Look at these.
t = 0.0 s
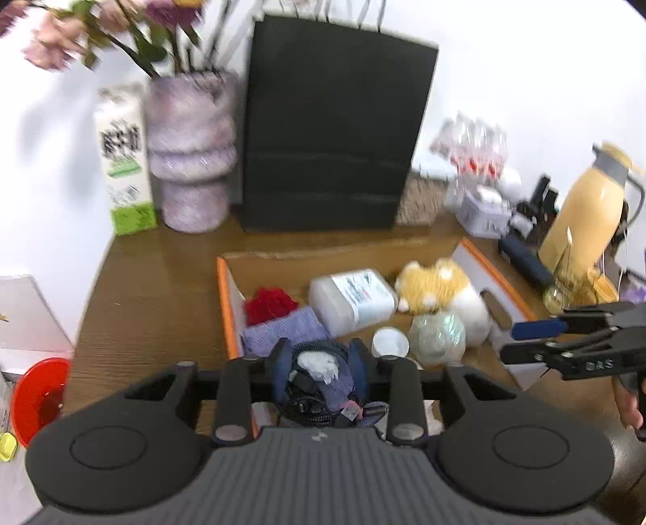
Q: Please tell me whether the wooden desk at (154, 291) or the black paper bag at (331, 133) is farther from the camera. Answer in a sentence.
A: I'd go with the black paper bag.
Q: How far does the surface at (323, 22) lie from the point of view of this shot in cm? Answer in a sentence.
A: The surface at (323, 22) sits about 28.8 cm away.
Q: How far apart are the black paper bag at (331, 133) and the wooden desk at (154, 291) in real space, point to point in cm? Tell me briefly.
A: ~32.0 cm
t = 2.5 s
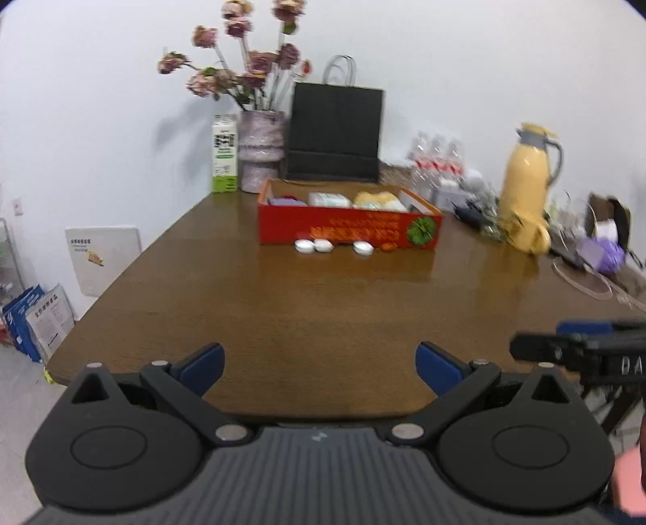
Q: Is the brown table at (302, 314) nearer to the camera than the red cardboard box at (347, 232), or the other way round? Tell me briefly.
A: Should be the brown table.
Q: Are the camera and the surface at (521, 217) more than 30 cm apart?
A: yes
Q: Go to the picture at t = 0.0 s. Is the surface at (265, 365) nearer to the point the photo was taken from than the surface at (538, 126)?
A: yes
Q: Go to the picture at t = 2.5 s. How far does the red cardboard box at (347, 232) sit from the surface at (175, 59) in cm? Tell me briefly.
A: About 64.4 cm.
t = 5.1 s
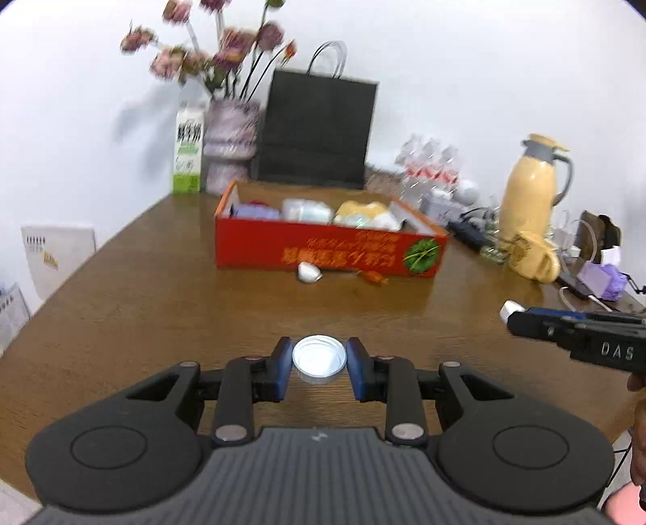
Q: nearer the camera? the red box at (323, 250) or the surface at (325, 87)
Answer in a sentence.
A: The red box at (323, 250) is closer to the camera.
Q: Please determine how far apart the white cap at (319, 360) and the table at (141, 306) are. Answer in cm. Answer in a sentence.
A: The distance is about 24.3 cm.
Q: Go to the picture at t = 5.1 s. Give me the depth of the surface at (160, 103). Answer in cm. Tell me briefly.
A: Around 66.5 cm.
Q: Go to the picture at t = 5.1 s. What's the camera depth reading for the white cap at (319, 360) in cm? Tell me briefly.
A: About 13.8 cm.
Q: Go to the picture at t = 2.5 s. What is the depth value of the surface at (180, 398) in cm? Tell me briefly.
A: 7.1 cm, roughly.
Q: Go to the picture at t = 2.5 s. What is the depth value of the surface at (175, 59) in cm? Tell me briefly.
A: 57.0 cm from the camera.
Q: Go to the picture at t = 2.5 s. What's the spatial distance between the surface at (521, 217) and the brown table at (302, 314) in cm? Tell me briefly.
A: About 57.2 cm apart.
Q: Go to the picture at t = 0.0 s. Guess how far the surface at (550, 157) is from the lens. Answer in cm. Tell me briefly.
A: 63.2 cm or so.
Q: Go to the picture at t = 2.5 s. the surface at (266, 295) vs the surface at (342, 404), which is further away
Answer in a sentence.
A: The surface at (266, 295) sits farther back.
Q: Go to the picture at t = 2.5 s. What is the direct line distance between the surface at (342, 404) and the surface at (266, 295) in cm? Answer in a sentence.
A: My estimate is 18.5 cm.
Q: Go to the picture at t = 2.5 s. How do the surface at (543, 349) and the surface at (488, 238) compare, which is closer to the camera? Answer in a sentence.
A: The closer one is the surface at (543, 349).
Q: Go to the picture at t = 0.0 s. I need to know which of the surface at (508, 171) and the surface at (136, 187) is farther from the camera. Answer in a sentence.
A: I'd go with the surface at (508, 171).
